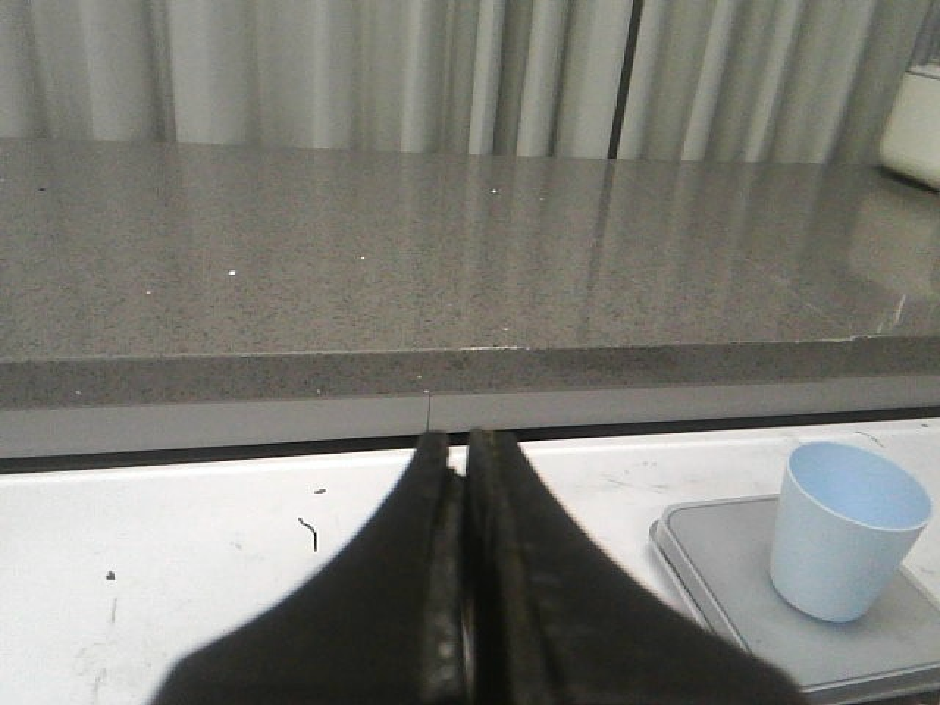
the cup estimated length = 10.1 centimetres.
